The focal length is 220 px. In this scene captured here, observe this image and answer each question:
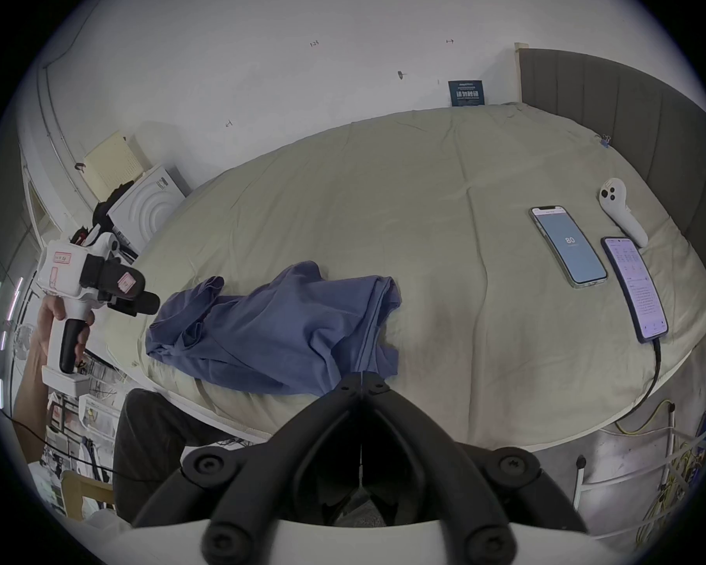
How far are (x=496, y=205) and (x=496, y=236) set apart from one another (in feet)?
0.234

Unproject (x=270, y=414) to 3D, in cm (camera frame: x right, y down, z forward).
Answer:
(-9.1, 14.4, 20.5)

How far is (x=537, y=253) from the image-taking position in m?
0.216

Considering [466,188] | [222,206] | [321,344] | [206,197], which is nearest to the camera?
[321,344]

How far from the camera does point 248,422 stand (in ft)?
0.674

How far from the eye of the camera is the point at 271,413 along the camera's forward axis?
204mm

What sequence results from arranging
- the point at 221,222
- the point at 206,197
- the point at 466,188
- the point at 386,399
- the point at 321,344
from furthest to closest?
the point at 206,197 → the point at 221,222 → the point at 466,188 → the point at 321,344 → the point at 386,399

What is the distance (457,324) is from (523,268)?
0.116m

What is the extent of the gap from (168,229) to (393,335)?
3.870ft

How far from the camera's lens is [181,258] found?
0.524 meters

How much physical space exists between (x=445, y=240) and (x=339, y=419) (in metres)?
0.262

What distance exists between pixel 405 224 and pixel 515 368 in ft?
0.778

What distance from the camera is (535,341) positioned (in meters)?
0.165

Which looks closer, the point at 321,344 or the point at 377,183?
the point at 321,344

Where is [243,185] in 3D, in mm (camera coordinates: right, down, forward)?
(-403, -353, 702)

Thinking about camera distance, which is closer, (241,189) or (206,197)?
(241,189)

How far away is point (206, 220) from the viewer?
622mm

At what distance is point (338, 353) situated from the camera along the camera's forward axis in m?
0.183

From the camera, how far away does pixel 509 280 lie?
0.212m

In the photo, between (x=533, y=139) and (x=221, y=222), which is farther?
(x=221, y=222)

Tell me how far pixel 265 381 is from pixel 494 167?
1.659 ft

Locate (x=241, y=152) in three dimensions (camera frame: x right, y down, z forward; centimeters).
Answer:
(-70.2, -80.9, 111.9)

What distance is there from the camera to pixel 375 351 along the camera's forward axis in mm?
183
